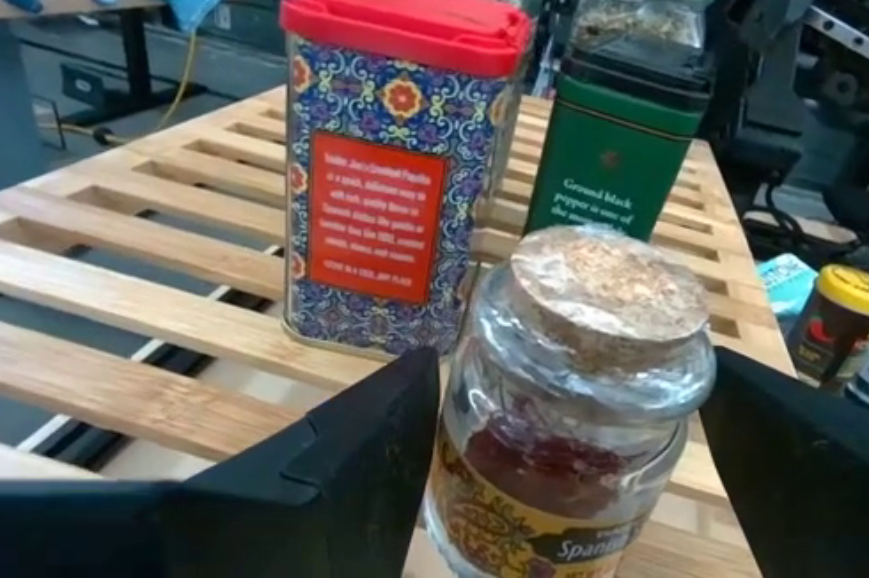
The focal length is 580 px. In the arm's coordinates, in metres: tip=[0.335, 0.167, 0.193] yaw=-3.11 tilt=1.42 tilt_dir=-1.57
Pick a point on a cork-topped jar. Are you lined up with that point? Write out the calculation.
Cork-topped jar: at (580, 403)
Going straight down, the gripper lands at: (558, 366)
Gap right in the image ~ -0.003 m
Gap up in the image ~ -0.029 m
Image right, in the arm's axes = (cos(yaw), sin(yaw)) = (cos(-3.11), sin(-3.11)) = (-1.000, -0.032)
Image up, in the arm's axes = (-sin(yaw), cos(yaw)) = (0.032, -1.000)
Move = gap right * image right + gap up * image up = -0.003 * (-1.000, -0.032) + (-0.029) * (0.032, -1.000) = (0.002, 0.029) m
Target = tip + move = (0.335, 0.167) + (0.002, 0.029) = (0.337, 0.196) m
Distance to move = sqrt(0.002**2 + 0.029**2) = 0.029 m
Lined up (within 0.02 m)? 0.029 >= 0.02, so no
